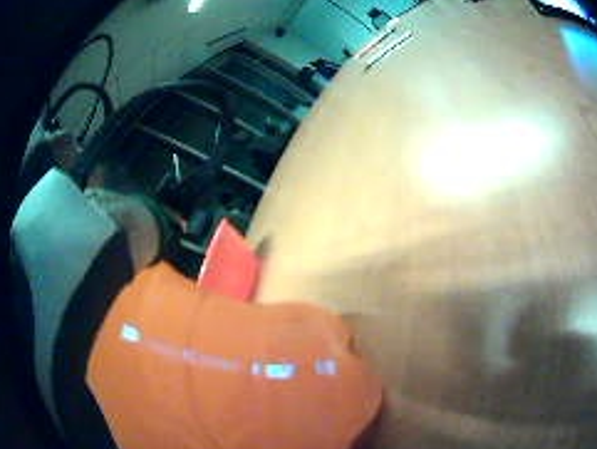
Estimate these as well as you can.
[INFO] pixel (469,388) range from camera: 3.2 cm
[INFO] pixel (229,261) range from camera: 24.9 cm
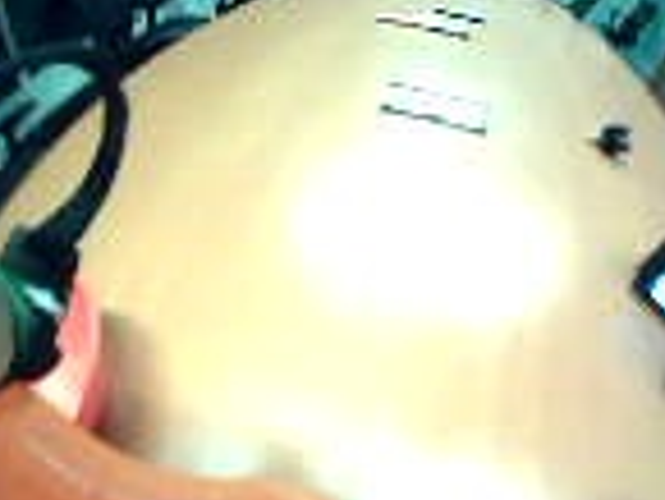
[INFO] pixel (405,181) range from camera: 41.9 cm
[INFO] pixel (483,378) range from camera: 26.7 cm
